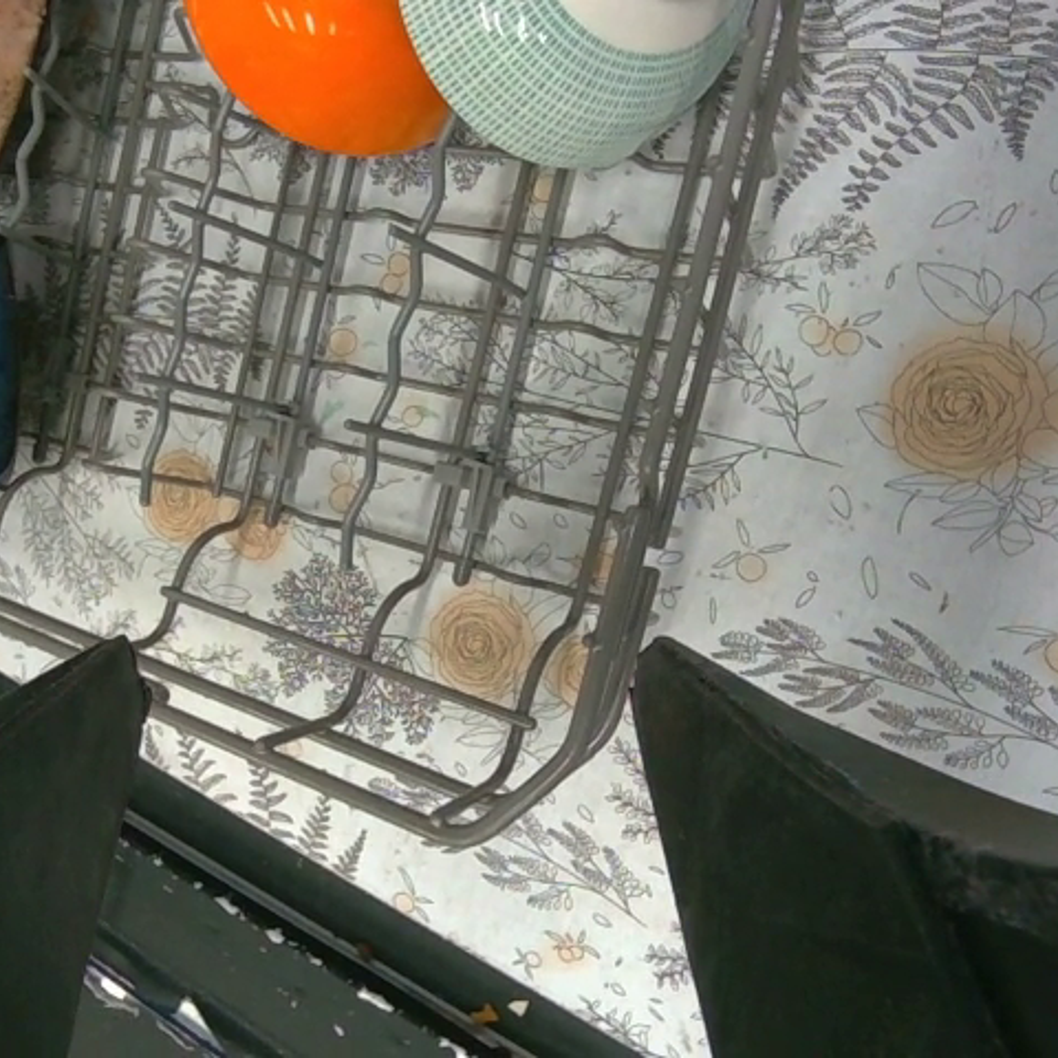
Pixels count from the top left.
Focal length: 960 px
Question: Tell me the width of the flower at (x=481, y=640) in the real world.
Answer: 1.5 in

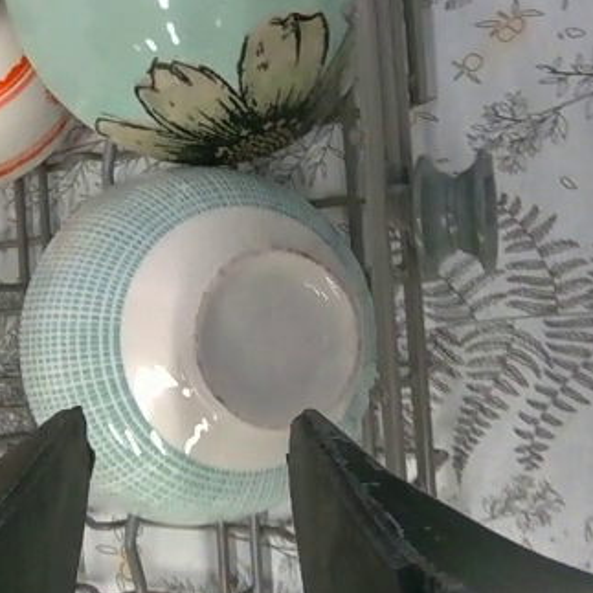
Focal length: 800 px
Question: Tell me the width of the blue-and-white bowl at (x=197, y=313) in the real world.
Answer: 3.8 in

